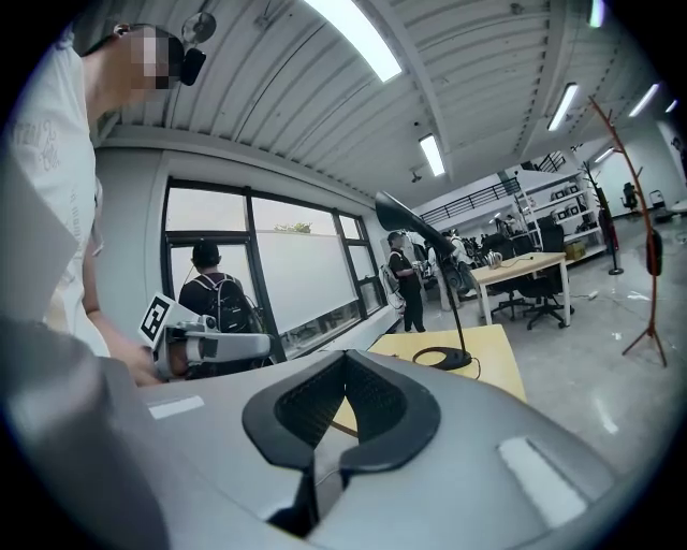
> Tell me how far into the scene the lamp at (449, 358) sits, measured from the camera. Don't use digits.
forty-six centimetres
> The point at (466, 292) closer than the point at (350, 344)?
no
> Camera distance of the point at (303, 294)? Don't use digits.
two hundred twelve centimetres
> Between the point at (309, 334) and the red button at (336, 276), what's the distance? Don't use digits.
no red button in view
